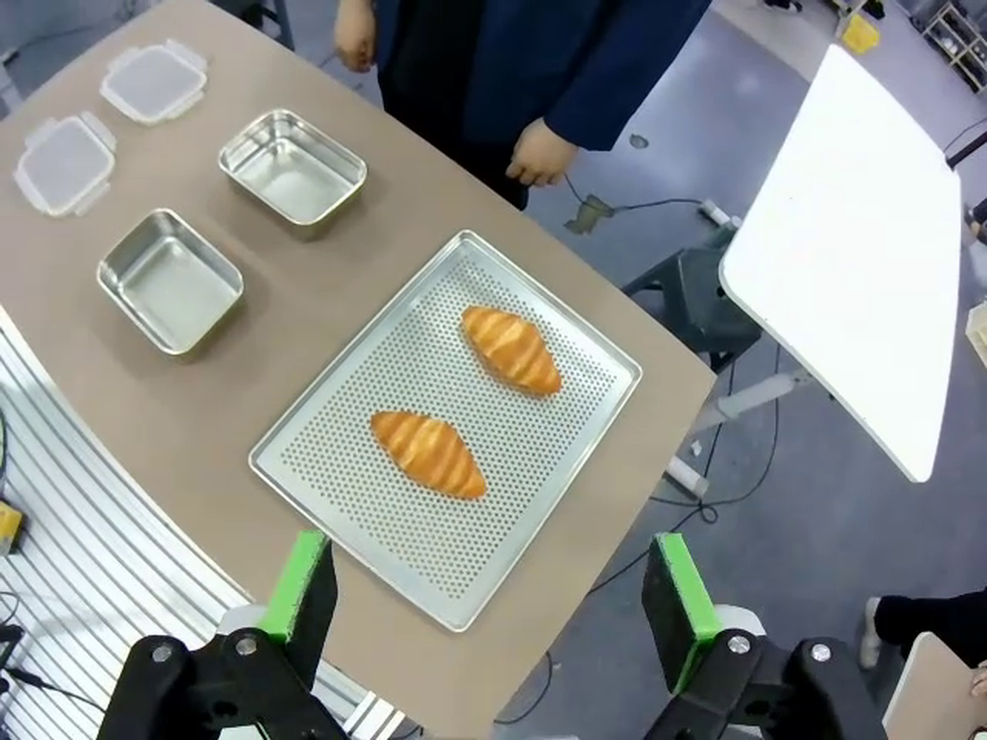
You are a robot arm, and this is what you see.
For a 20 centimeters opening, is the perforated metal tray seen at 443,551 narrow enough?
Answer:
no
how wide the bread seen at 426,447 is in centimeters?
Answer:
about 7.2 centimeters
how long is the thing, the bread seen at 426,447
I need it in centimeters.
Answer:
about 12.6 centimeters
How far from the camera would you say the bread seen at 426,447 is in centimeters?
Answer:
about 59.0 centimeters
